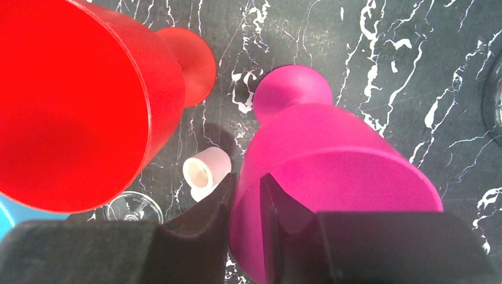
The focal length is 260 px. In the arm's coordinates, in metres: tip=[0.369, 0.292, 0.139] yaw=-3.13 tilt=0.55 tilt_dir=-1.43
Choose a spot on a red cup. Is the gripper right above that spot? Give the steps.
Red cup: pixel (95, 87)
Where the gripper would land: (257, 125)
Error right in the image ≈ -0.088 m
Error up in the image ≈ 0.050 m
Image right, in the arm's axes = (cos(yaw), sin(yaw)) = (cos(-3.13), sin(-3.13)) = (-1.000, -0.012)
Image up, in the arm's axes = (-sin(yaw), cos(yaw)) = (0.012, -1.000)
Move = error right × image right + error up × image up = -0.088 × (-1.000, -0.012) + 0.050 × (0.012, -1.000) = (0.089, -0.049) m
Goal = tip + move = (0.369, 0.292) + (0.089, -0.049) = (0.458, 0.243) m
Length of the move = √(0.089² + (-0.049)²) = 0.102 m
Lined up (within 0.02 m)? 0.102 ≥ 0.02, so no
